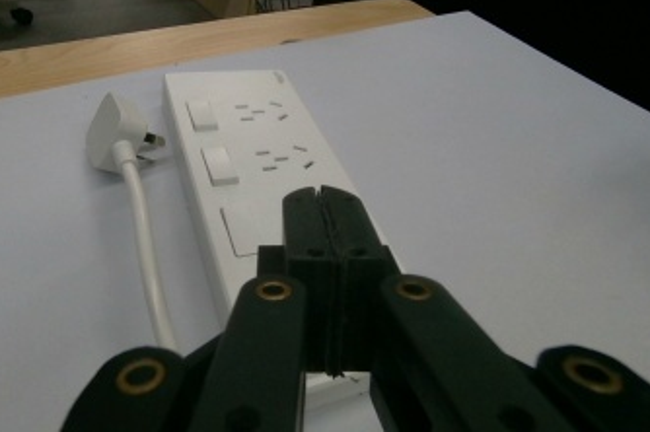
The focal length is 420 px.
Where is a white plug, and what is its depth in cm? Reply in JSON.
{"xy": [117, 125], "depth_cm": 21.7}
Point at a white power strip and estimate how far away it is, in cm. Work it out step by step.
Location: (255, 154)
Opposite edges: (190, 200), (337, 161)
Size in pixels = √((337 − 190)² + (200 − 161)²) = 152 px
Actual size ≈ 8.6 cm
Distance from the camera = focal length × actual size / size in pixels = 420 × 8.6 / 152 = 23.8 cm
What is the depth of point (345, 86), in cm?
35.2
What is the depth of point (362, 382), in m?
0.167
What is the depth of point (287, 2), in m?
1.638
